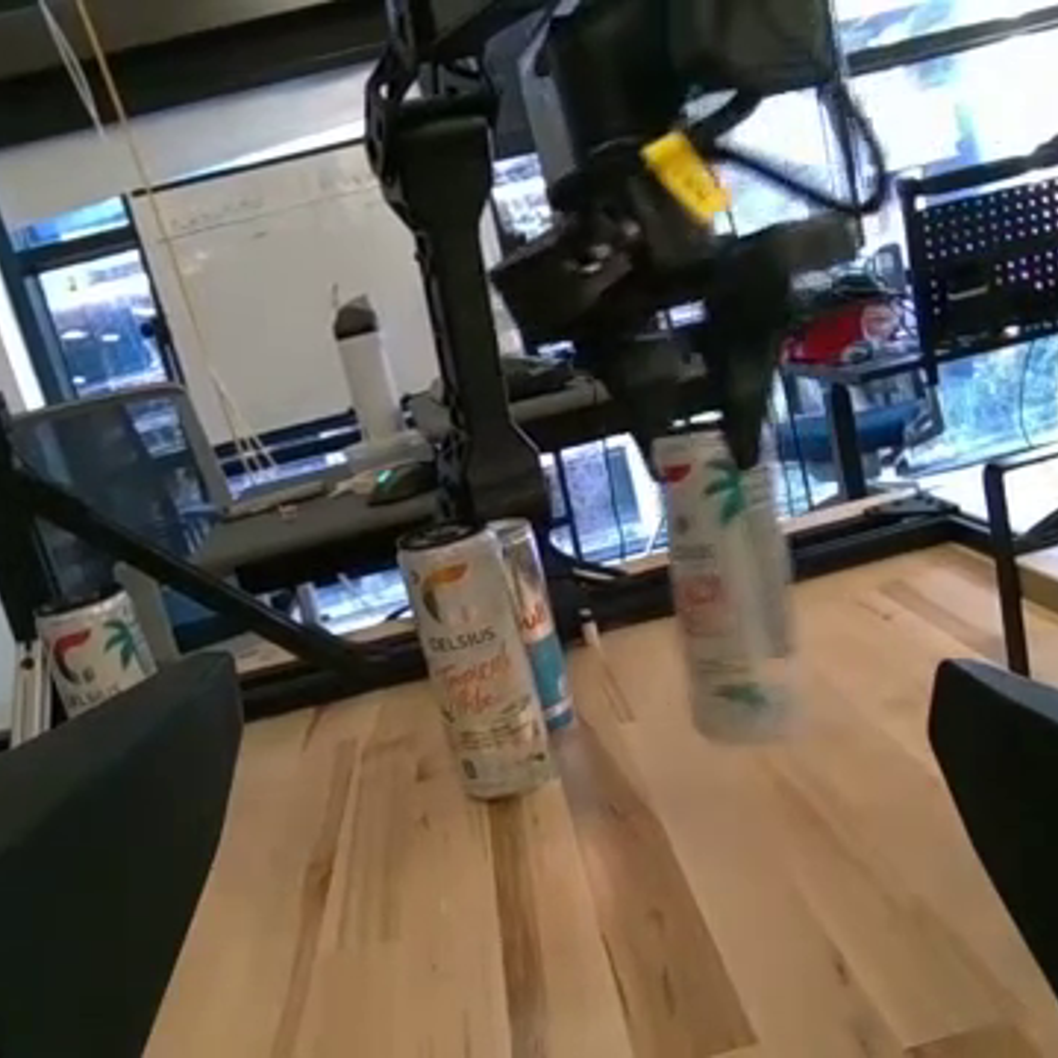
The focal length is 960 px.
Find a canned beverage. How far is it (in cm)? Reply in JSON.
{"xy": [459, 601], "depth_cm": 52.0}
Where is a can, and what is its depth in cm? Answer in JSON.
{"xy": [512, 530], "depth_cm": 57.2}
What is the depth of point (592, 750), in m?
0.58
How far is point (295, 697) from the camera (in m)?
0.78
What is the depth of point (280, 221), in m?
3.39
